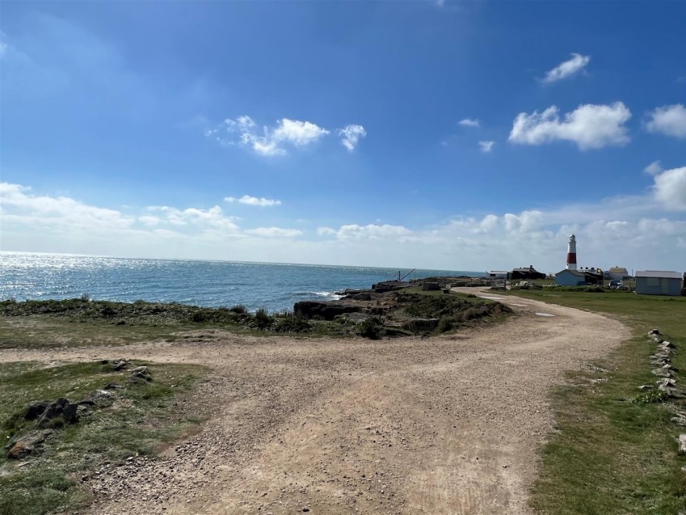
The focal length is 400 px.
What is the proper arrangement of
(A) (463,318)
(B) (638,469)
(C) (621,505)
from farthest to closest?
(A) (463,318), (B) (638,469), (C) (621,505)

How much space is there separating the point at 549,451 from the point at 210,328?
642 inches

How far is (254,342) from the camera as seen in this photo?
56.4 feet

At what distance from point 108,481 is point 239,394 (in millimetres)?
4167

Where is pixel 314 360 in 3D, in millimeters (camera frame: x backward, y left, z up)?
(-14011, 981, -3577)

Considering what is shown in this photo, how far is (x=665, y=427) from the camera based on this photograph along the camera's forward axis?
311 inches

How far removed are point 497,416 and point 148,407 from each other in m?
7.73

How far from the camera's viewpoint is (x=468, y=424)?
8.50m

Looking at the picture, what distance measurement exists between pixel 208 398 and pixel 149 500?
414 centimetres

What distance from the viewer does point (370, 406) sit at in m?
9.51

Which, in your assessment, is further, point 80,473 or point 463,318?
point 463,318

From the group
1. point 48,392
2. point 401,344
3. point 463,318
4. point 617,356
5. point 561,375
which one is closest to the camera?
point 48,392

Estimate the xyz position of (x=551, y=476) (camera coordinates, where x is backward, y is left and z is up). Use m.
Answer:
(-6.30, -3.25, -3.42)

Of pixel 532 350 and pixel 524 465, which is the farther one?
pixel 532 350

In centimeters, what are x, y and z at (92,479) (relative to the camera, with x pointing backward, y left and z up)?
(-619, 384, -341)

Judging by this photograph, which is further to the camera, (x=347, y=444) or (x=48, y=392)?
(x=48, y=392)

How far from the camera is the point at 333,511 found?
555 cm

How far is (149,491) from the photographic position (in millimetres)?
5958

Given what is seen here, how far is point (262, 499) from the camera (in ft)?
19.0

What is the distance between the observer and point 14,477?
19.7ft

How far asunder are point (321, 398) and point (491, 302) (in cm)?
2077

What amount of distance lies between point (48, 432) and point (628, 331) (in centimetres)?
2354

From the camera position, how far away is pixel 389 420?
871cm
